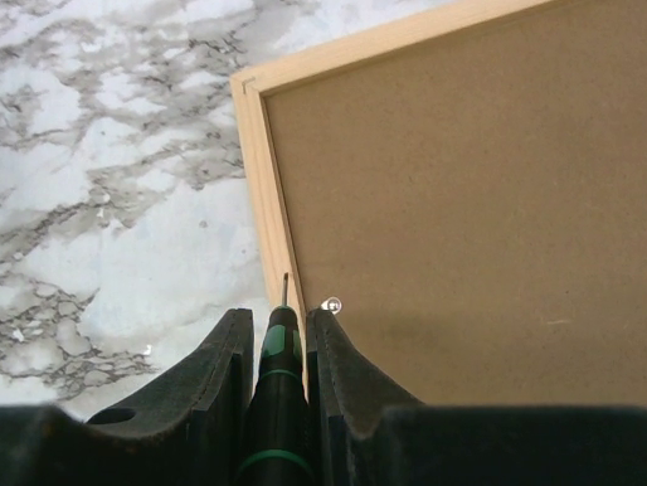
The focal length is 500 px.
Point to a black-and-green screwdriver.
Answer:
(276,419)

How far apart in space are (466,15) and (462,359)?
0.160 meters

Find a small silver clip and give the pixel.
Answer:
[334, 306]

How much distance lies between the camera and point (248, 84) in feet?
0.830

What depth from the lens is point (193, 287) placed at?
260mm

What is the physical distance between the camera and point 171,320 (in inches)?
10.22

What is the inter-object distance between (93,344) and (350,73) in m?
0.200

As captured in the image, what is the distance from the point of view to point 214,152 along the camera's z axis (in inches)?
10.70

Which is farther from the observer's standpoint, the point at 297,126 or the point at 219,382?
the point at 297,126

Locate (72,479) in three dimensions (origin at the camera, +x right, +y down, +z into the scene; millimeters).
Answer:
(-16, 15, 30)

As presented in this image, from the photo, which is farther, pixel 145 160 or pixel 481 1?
pixel 145 160

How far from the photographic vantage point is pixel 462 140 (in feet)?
0.771

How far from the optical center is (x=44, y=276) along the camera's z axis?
0.919ft

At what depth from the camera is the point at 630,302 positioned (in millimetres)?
209

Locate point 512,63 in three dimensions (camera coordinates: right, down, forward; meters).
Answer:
(0.089, -0.084, 0.237)

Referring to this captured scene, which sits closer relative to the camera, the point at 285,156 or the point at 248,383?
the point at 248,383

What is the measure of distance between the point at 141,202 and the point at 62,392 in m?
0.115

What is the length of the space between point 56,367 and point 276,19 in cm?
23.1

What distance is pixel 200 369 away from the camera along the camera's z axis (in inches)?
3.71
